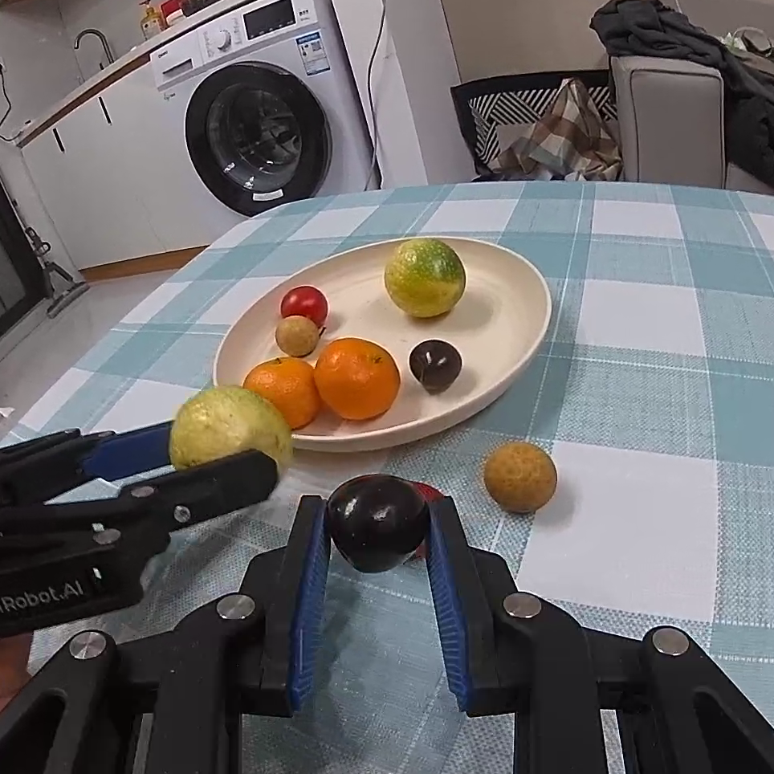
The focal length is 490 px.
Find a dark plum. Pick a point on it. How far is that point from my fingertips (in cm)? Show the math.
Where the fingertips would meet: pixel (379, 529), depth ≈ 12.9 cm
Dark plum: pixel (380, 522), depth ≈ 10.9 cm
Ahead = object depth − fingertip depth = 10.9 − 12.9 = -2.0 cm
Right of the fingertips ≈ 0.0 cm
Down from the fingertips ≈ -0.8 cm
Straight-line distance = √(ahead² + right² + down²) = √((-2.0)² + 0.0² + (-0.8)²) = 2.2 cm
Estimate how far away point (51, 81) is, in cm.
177.9
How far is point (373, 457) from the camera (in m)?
0.229
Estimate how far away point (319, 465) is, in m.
0.234
